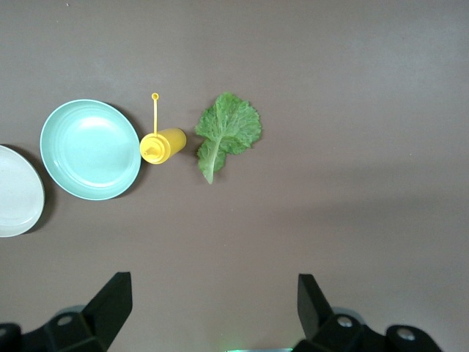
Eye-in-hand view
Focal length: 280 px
Break down the path from the hand to the lettuce leaf @ (230, 126) into its three gripper-frame parts.
[a] right: 3mm, up: 112mm and forward: 396mm [b] right: 3mm, down: 112mm and forward: 396mm
Answer: [a]
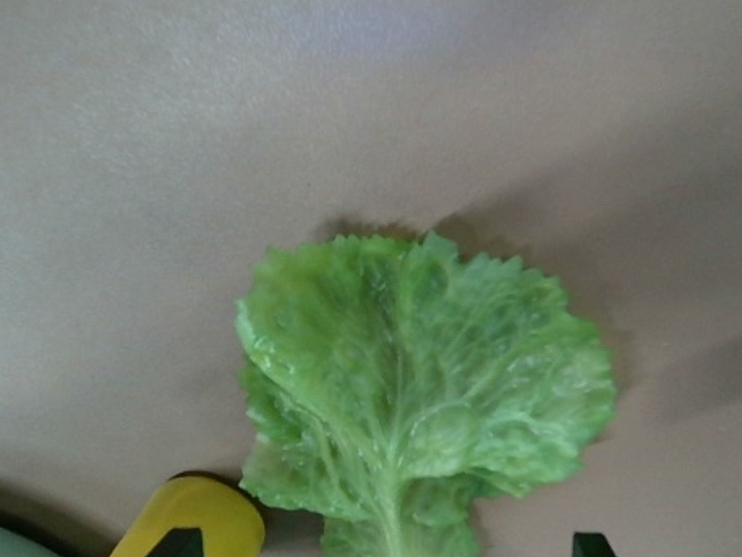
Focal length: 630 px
Break down the path from the hand to the lettuce @ (422, 381) into its three gripper-frame parts.
[a] right: 7mm, up: 39mm and forward: 25mm [b] right: 7mm, down: 39mm and forward: 25mm
Answer: [a]
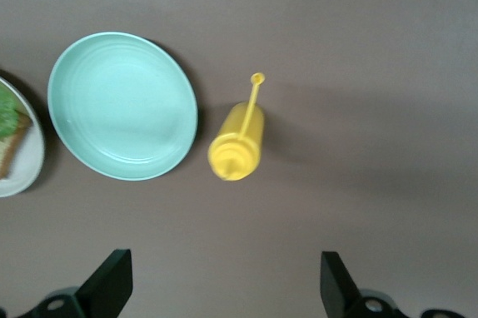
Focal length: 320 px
Break down the path from the hand to the mint-green plate @ (121, 98) into its three gripper-frame parts.
[a] left: 162mm, down: 85mm and forward: 285mm [b] right: 162mm, up: 85mm and forward: 285mm [c] left: 162mm, up: 85mm and forward: 285mm [d] right: 162mm, down: 85mm and forward: 285mm
Answer: [c]
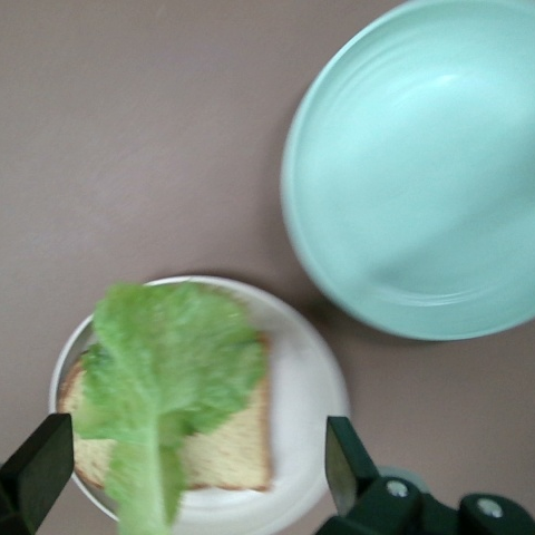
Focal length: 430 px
Break down the path from the hand to the bread slice @ (231, 457) into its three gripper-frame parts.
[a] right: 11mm, up: 85mm and forward: 124mm [b] right: 11mm, down: 85mm and forward: 124mm
Answer: [b]
